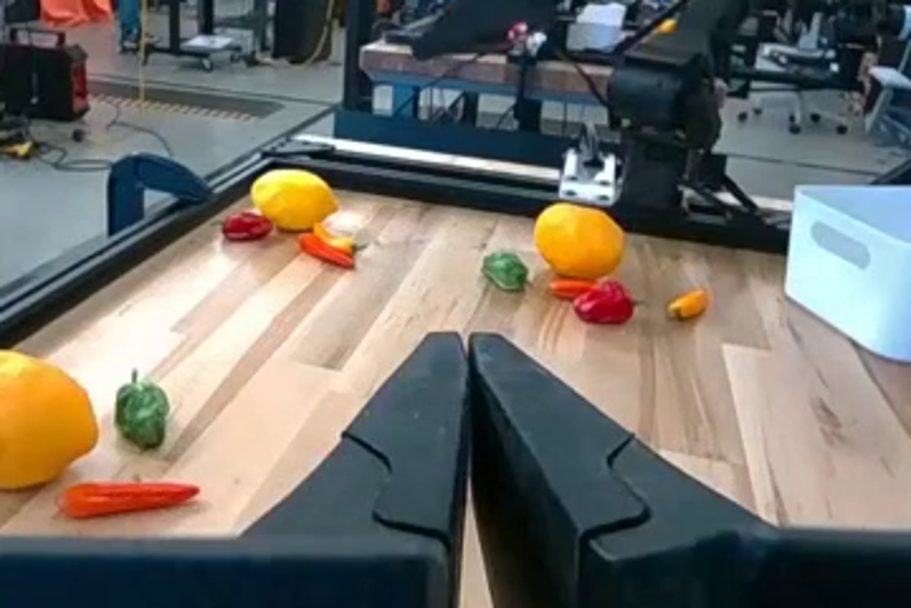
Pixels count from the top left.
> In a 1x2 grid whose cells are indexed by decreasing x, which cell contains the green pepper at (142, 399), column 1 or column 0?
column 1
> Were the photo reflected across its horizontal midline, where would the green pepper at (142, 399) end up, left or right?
left
